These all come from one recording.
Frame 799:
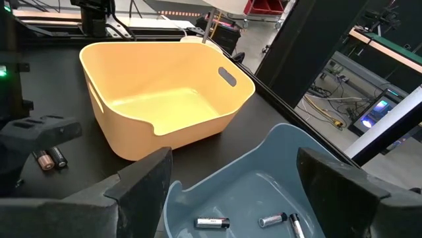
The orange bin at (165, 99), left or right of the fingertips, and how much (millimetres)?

123 to the left

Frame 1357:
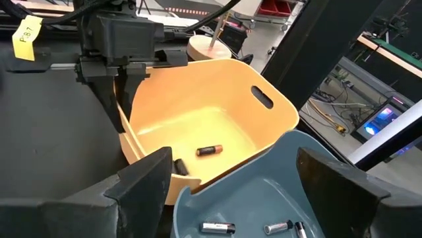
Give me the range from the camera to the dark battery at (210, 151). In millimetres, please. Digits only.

407

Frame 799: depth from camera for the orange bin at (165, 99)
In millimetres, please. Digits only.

500

